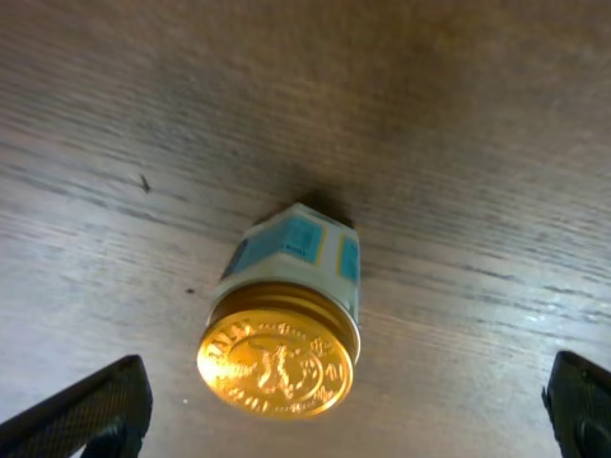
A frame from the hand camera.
Q1. Gripper needs to go left or right to reach the gold-lidded jar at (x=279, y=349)?
A1. left

